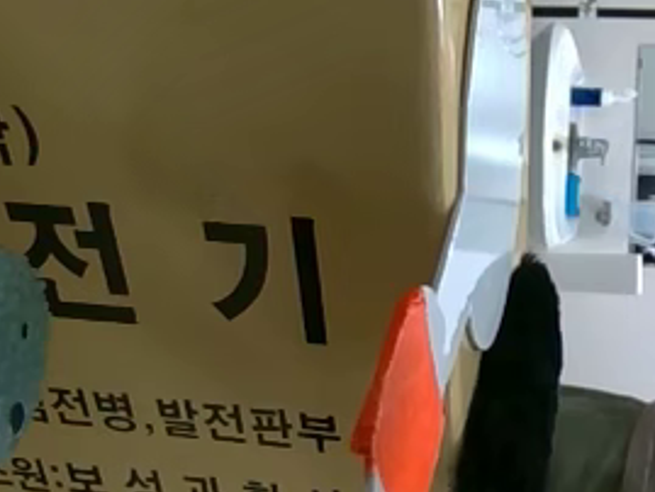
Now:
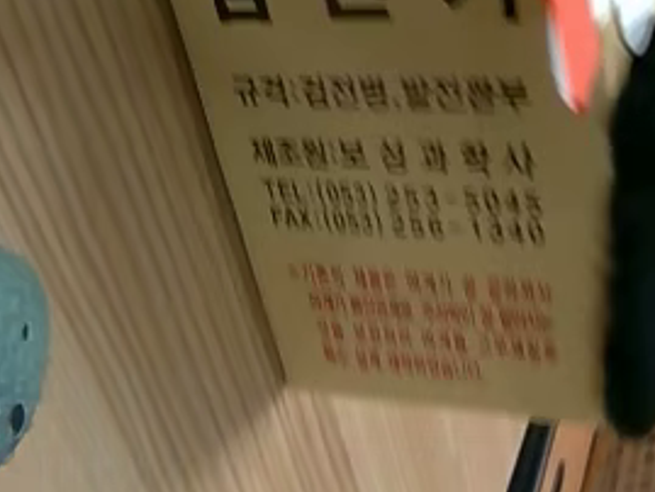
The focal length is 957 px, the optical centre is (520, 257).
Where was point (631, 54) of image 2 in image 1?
[480, 352]
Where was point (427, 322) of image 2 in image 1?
out of view
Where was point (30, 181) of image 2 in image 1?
out of view
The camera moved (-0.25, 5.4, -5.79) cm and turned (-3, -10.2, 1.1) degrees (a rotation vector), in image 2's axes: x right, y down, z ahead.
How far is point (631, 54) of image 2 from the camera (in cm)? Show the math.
Match in image 1: (480, 352)
Lens distortion: small
With the camera's turn undone = (480, 352) rotated by (3, 10.2, -1.1) degrees = (652, 301)
Shift in y = 301 - 54 = 247 px
Pixels from centre = 301 - 257 = 44 px
Depth = (focal length * move down - pixels from centre * move ahead) / shift = (957 * 5.4 - 44 * (-5.79)) / 247 = (5167.8 - (-254.76)) / 247 = 5422.56 / 247 = 22.0 cm
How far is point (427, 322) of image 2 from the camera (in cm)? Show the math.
Match in image 1: out of view, so can't triangulate
Depth: about 25.0 cm
